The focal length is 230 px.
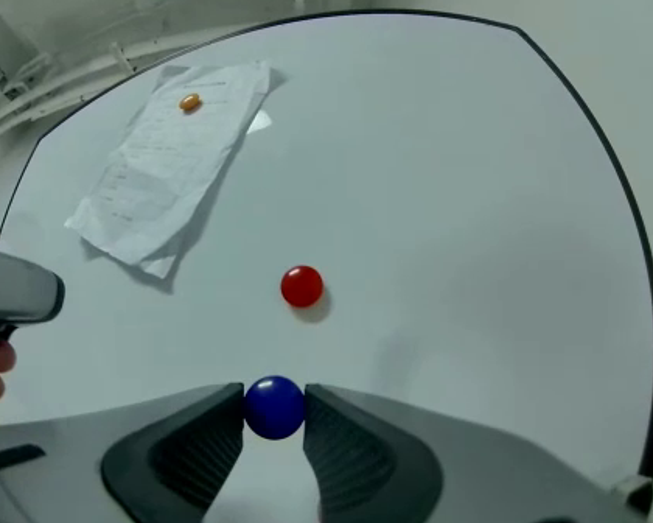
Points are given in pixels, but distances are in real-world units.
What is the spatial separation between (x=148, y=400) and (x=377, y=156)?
0.29 m

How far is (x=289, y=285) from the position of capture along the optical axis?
0.16 m

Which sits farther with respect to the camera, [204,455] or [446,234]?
[446,234]

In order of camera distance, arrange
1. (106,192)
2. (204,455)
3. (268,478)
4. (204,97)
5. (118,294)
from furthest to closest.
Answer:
(204,97) → (106,192) → (118,294) → (268,478) → (204,455)

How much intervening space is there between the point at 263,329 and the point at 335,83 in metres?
0.26

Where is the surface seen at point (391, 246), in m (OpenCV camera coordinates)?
(0.046, -0.011, 0.171)

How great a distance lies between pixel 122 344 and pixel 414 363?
0.808 ft

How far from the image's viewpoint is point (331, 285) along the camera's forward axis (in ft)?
0.54

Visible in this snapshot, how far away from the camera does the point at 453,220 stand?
0.17 metres

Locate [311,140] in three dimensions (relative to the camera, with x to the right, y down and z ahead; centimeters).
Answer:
(-1.0, -11.0, 20.4)

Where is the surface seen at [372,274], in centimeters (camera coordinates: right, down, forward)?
(3.2, 0.9, 16.7)

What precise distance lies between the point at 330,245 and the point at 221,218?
0.10m

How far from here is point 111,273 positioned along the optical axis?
0.18m

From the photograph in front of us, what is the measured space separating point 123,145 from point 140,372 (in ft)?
1.00

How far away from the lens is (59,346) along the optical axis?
0.16 m

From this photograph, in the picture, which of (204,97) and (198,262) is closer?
(198,262)

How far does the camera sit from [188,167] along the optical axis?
20.6 centimetres

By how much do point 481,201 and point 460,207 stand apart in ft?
0.07

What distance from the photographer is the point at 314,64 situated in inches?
9.53

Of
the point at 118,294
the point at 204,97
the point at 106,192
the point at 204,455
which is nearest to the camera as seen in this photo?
the point at 204,455

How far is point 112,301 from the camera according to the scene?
0.17 meters

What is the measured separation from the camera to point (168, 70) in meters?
0.25
